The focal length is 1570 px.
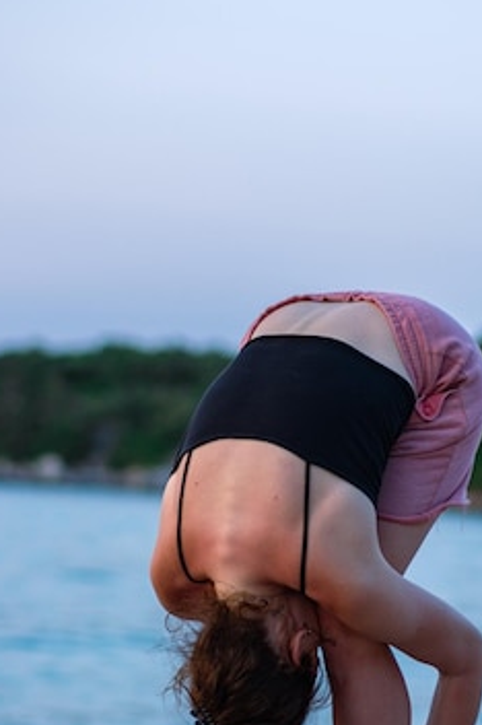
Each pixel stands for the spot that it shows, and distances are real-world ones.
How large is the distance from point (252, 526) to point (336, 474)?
0.19 meters

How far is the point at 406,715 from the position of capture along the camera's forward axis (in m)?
3.19

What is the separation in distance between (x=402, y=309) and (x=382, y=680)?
78 cm

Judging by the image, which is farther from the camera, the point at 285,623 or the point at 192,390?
the point at 192,390

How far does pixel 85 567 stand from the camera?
21.8 metres

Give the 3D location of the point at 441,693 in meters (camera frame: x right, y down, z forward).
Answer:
(0.42, 0.70, 3.27)

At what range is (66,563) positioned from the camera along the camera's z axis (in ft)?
74.0

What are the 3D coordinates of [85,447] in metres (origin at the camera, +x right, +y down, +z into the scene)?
(-6.73, 3.71, 68.18)

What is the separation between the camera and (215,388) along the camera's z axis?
11.0ft

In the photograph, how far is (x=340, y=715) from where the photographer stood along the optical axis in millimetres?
3175

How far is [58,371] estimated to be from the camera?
71322 millimetres

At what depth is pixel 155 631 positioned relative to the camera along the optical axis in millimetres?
14390

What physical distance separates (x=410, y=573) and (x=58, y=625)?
1053 centimetres

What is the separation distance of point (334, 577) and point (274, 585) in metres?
0.14

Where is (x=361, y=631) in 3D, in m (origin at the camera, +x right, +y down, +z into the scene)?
(0.24, 0.53, 3.06)

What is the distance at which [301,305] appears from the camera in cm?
347

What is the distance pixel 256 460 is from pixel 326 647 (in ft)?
1.32

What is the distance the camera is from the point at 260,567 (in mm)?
3031

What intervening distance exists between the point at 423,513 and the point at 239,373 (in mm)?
483
